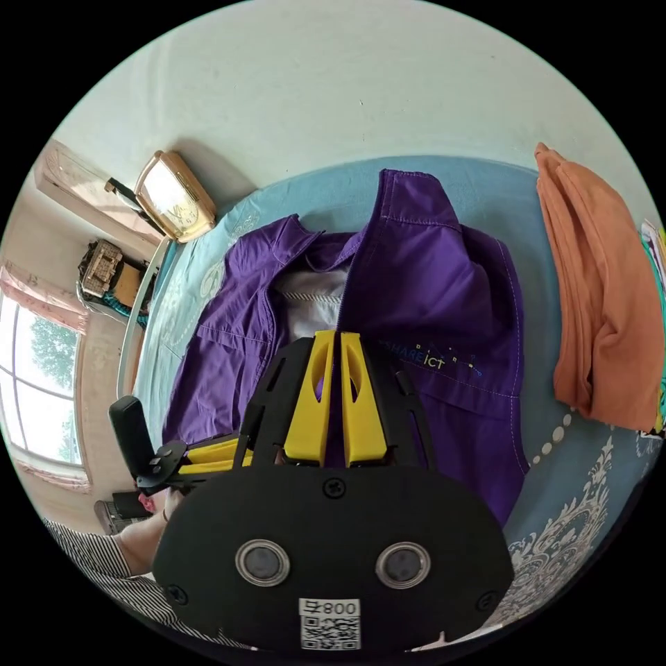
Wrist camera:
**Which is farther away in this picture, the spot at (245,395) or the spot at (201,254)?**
In terms of distance to the camera, between the spot at (245,395) and the spot at (201,254) the larger belongs to the spot at (201,254).

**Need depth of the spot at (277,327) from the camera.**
The spot at (277,327) appears at a camera distance of 31.0 cm.

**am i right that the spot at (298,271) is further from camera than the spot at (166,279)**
no

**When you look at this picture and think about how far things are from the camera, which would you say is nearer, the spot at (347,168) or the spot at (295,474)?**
Looking at the spot at (347,168) and the spot at (295,474), what sits nearer the lens is the spot at (295,474).

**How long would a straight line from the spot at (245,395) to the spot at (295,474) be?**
The distance from the spot at (245,395) to the spot at (295,474) is 32.3 cm.

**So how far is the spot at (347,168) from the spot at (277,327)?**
The distance from the spot at (347,168) to the spot at (277,327) is 44.2 cm.

